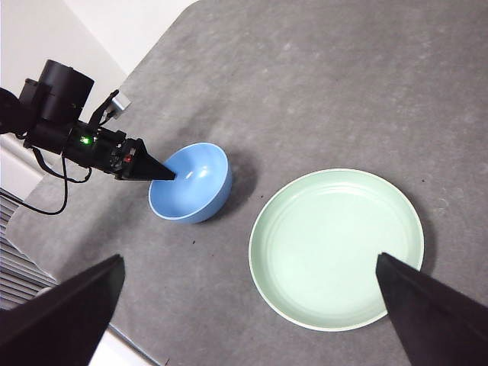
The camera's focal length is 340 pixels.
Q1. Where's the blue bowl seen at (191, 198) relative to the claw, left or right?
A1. left

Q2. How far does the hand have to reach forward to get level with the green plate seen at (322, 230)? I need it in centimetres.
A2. 27.0 cm

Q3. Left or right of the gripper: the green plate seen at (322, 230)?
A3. right

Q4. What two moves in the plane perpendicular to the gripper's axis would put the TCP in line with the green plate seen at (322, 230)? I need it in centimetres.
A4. right by 9.0 cm / down by 13.8 cm

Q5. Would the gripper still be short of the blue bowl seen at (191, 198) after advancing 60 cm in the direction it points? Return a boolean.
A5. false

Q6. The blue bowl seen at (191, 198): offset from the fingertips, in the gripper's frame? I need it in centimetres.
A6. left by 9.3 cm / down by 14.7 cm / forward by 38.9 cm

